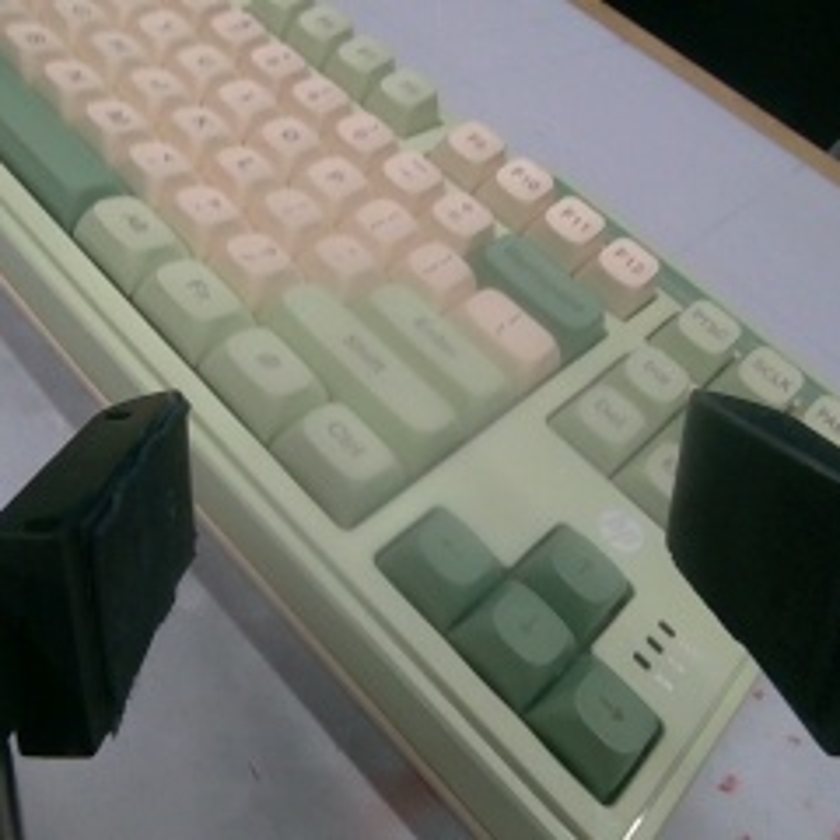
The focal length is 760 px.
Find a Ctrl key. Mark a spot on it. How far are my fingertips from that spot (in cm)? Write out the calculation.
Where the fingertips would meet: pixel (433, 464), depth ~ 11.2 cm
Ctrl key: pixel (334, 456), depth ~ 14.5 cm
Forward = object depth - fingertip depth = 14.5 - 11.2 = 3.3 cm
Right of the fingertips ~ -1.6 cm
Down from the fingertips ~ 0.1 cm
Straight-line distance = sqrt(forward**2 + right**2 + down**2) = sqrt(3.3**2 + (-1.6)**2 + 0.1**2) = 3.7 cm
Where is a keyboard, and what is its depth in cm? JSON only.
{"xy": [285, 246], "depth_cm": 18.3}
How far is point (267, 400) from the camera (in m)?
0.150
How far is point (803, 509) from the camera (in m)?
0.076
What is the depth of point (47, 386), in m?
0.170
